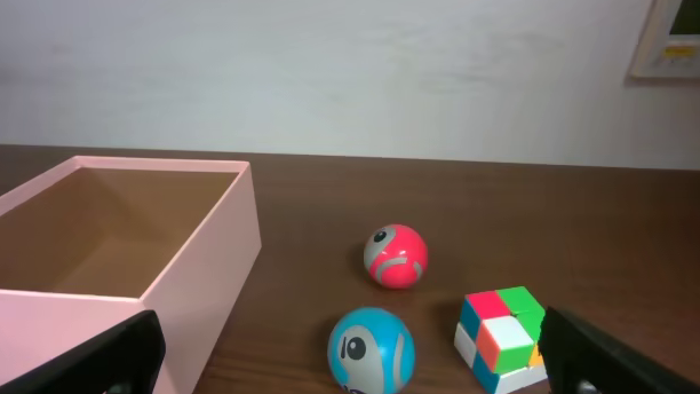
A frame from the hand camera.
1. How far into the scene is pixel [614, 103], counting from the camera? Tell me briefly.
The camera is 0.56 m from pixel [614, 103].
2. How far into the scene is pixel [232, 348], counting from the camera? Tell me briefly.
The camera is 0.30 m from pixel [232, 348].
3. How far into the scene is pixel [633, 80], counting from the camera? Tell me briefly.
The camera is 0.54 m from pixel [633, 80].
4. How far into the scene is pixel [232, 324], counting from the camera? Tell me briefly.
The camera is 0.32 m from pixel [232, 324].
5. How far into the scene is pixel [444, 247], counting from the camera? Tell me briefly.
The camera is 0.41 m from pixel [444, 247].
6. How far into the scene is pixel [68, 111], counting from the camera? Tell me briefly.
The camera is 0.65 m from pixel [68, 111].
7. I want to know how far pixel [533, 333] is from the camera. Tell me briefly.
That's 0.25 m.
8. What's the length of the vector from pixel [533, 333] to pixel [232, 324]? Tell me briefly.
Estimated: 0.23 m.
